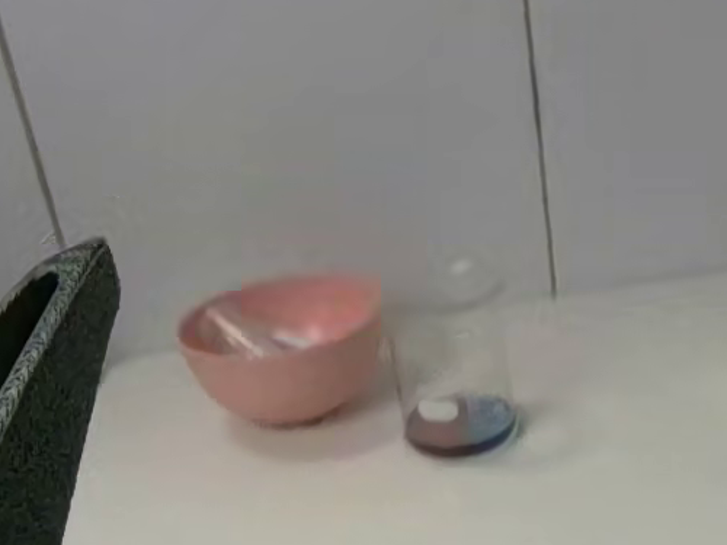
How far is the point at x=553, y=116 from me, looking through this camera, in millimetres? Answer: 745
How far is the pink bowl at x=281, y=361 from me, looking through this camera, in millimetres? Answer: 605
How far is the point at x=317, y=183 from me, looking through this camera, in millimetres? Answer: 774
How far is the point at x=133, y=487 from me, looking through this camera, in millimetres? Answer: 625
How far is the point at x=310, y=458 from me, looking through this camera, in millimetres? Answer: 617
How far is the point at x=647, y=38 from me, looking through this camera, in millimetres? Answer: 718
